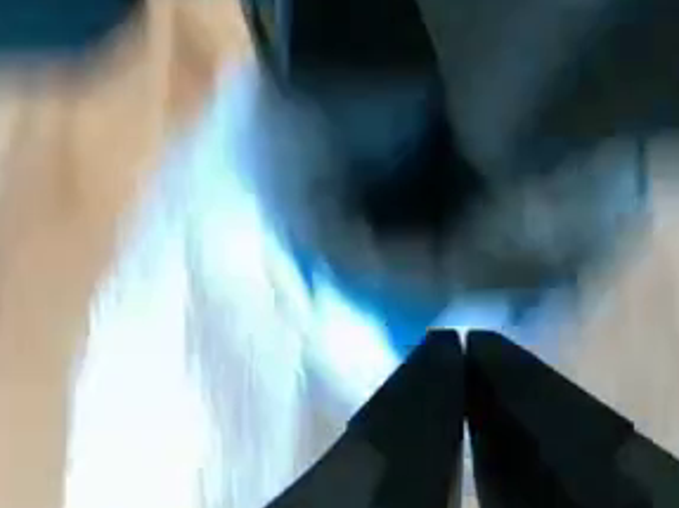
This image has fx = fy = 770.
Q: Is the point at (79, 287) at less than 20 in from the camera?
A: Yes
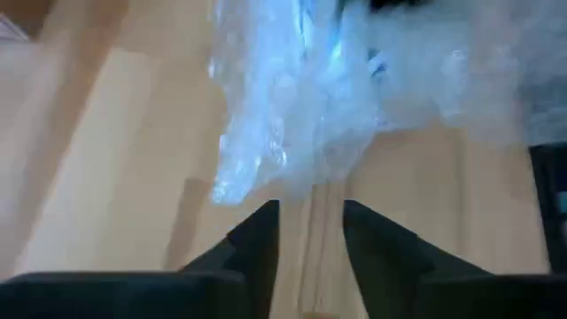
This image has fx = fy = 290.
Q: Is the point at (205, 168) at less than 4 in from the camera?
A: No
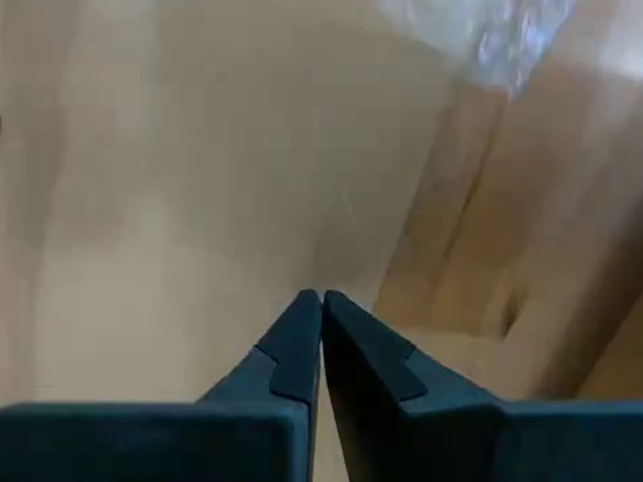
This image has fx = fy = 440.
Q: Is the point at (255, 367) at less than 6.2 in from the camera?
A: Yes
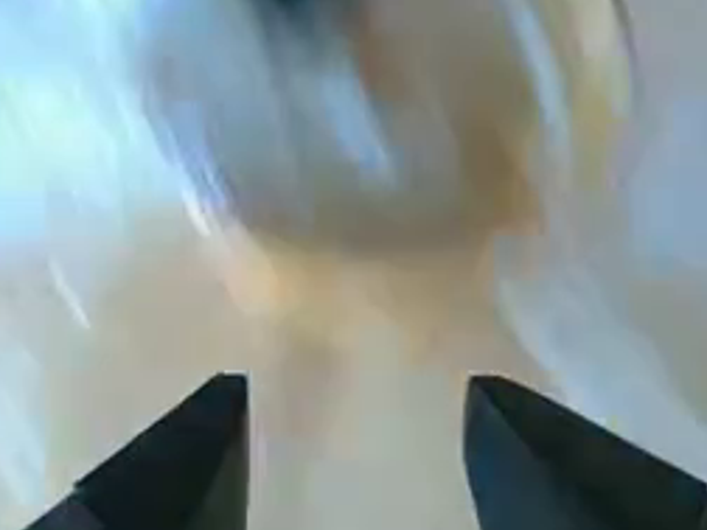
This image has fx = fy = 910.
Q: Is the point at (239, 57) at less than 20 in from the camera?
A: Yes
